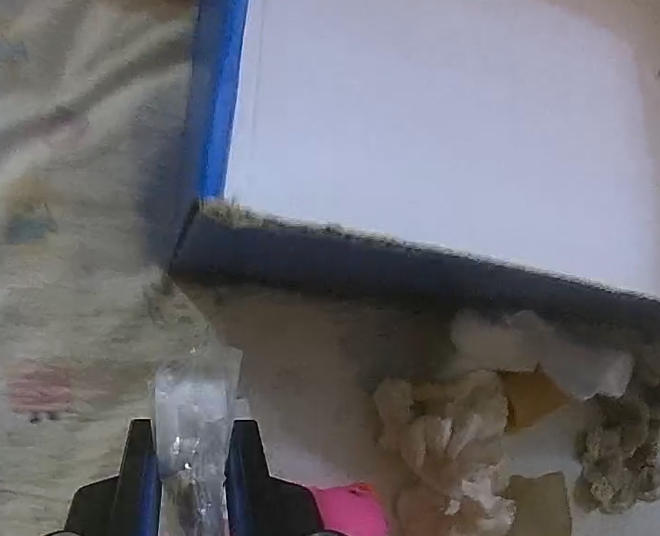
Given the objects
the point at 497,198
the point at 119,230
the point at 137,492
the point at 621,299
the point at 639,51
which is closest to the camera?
the point at 137,492

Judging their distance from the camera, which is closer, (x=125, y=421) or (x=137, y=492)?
(x=137, y=492)

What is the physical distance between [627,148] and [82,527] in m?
0.321

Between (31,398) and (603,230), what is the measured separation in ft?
0.899

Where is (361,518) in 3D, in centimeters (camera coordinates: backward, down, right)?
(-15.6, 7.2, 1.2)

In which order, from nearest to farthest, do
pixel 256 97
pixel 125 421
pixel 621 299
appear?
pixel 621 299 < pixel 125 421 < pixel 256 97

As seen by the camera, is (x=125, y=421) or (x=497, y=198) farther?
(x=497, y=198)

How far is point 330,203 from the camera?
228mm

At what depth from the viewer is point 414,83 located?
0.253 meters

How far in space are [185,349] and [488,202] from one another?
0.149m

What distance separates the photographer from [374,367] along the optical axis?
21.3 centimetres

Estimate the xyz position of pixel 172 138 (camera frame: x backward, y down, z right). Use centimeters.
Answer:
(-21.7, -5.2, -6.1)

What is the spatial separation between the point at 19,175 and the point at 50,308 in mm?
56

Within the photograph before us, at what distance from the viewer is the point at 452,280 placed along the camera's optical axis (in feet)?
0.484

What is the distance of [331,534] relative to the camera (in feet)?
0.267

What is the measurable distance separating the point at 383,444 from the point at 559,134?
0.181 metres

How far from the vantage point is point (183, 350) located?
0.190m

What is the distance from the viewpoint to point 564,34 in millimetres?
291

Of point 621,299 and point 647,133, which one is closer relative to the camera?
point 621,299

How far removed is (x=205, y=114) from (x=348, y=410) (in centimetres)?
12.8

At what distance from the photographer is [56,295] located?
182 mm

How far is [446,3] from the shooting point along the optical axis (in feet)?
0.877

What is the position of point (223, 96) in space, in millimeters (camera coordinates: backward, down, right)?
(-104, -33, -19)
